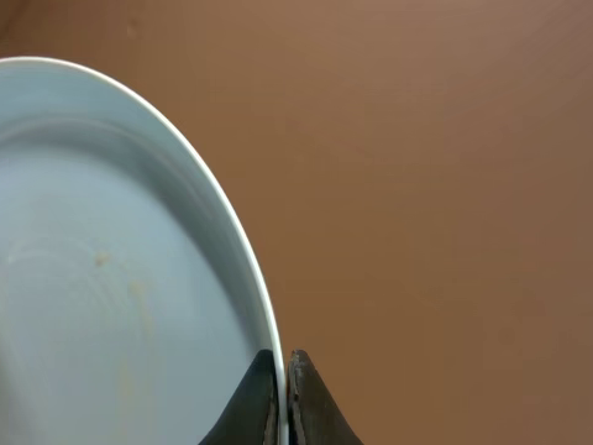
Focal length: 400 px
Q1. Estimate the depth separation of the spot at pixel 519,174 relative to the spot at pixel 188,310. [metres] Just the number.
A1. 0.252

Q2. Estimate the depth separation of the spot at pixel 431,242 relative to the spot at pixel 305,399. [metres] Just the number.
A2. 0.340

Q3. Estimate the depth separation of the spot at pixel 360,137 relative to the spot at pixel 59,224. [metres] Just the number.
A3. 0.290

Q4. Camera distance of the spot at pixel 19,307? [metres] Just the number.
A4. 0.143

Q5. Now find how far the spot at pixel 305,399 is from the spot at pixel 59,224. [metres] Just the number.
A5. 0.115

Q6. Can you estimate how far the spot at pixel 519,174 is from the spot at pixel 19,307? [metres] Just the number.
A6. 0.401

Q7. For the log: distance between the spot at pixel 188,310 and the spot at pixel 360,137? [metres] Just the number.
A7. 0.336

